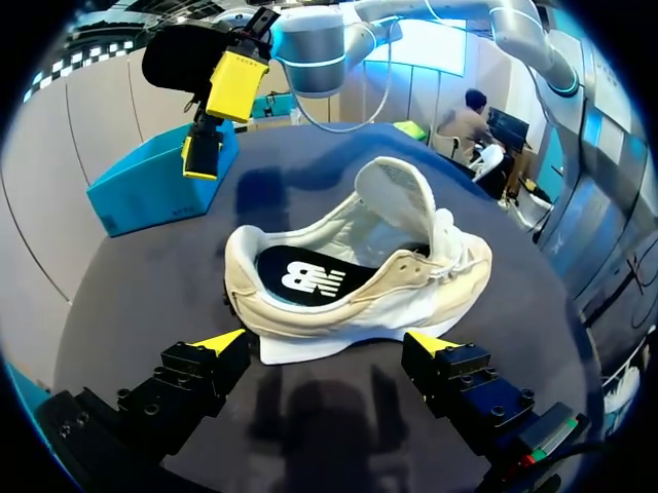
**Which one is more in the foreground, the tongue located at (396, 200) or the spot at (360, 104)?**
The tongue located at (396, 200).

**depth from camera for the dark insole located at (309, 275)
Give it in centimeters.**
17.1 cm.

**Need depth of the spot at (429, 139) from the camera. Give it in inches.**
64.1 in.

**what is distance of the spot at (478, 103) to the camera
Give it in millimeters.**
1254 mm.

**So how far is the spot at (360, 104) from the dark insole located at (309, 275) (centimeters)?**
222.3 cm.

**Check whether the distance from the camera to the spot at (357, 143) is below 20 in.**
No.

